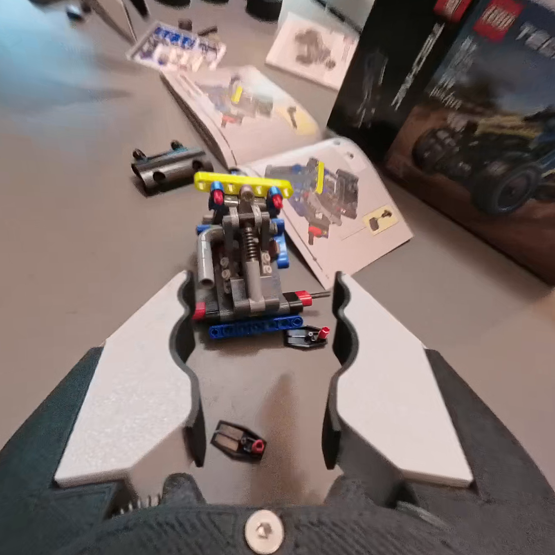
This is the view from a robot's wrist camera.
Check whether the distance from the camera to pixel 551,412 exceeds 10 cm. Write 1 for yes and 0 for no.

1

At what distance from the camera does pixel 38,138 appear (cm)? Number only.

24.5

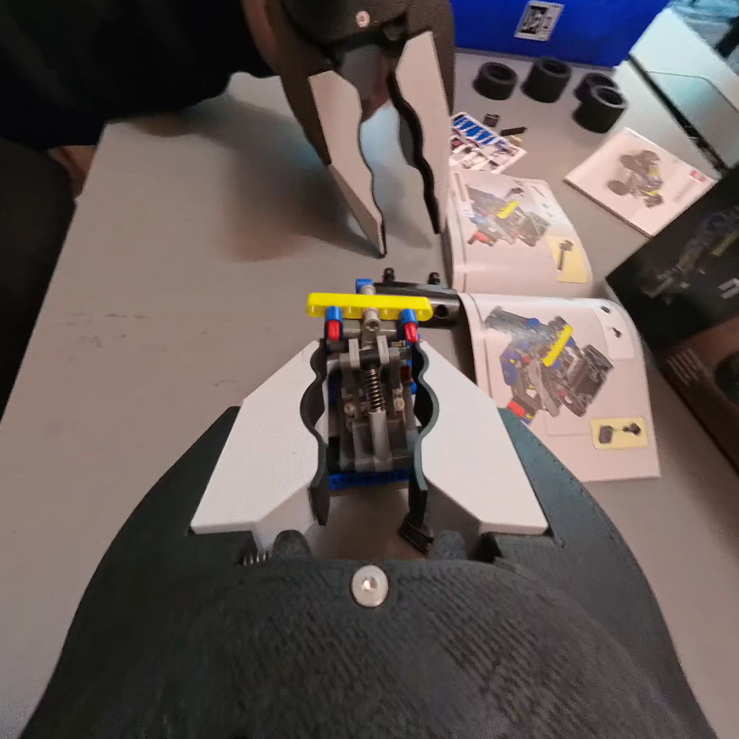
Check whether the distance from the camera to pixel 377,476 exceeds 7 cm. Write 1 for yes and 0 for no.

1

At what distance from the camera does pixel 241,727 appear (cm)? Number only.

3.7

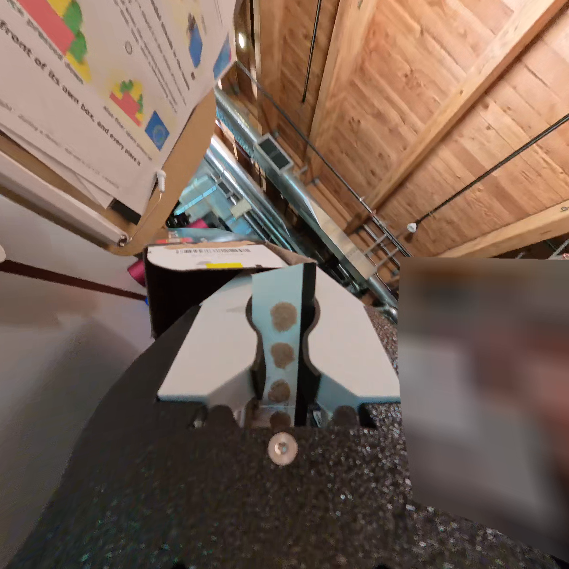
Check whether the distance from the camera to pixel 541,61 exceeds 73 cm. Write 1 for yes and 0 for no.

1

At what distance from the camera does pixel 236,30 appear (cm)? Number only.

382.4

